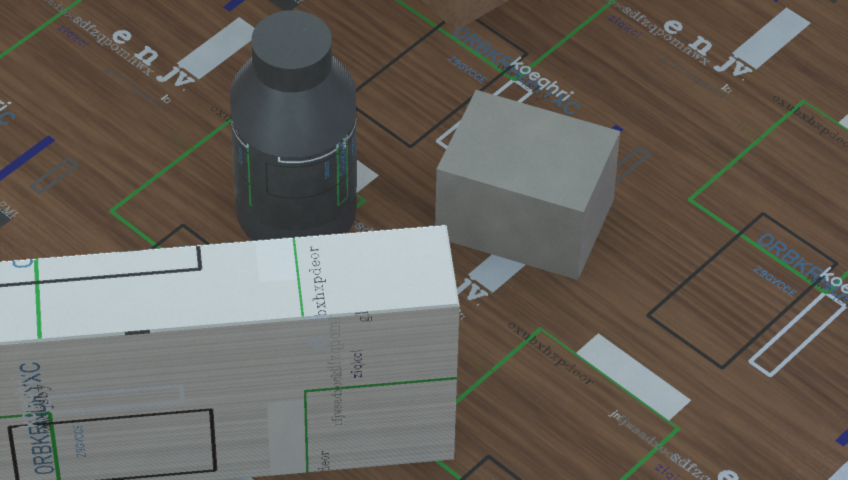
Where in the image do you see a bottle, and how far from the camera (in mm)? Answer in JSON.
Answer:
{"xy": [294, 132], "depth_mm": 1151}

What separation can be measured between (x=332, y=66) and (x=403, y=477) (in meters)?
0.157

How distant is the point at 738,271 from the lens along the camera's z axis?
1.201 m

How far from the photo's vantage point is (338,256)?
1083 millimetres

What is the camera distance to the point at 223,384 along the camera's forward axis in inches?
42.88

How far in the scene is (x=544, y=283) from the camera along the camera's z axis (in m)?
1.196

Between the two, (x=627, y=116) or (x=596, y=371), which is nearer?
(x=596, y=371)

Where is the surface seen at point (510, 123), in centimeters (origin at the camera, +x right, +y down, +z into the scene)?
(3.4, -4.5, 119.4)

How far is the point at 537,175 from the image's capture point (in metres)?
1.177

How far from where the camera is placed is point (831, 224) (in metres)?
1.217

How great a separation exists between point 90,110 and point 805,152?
0.291m

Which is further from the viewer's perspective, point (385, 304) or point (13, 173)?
point (13, 173)

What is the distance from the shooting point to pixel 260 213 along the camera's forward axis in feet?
3.905

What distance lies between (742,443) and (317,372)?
17.0cm

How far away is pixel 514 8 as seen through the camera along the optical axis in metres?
1.290

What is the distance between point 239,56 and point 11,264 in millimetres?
221

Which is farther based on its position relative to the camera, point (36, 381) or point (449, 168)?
point (449, 168)

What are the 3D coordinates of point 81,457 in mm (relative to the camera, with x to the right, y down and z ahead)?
(-124, 79, 1113)
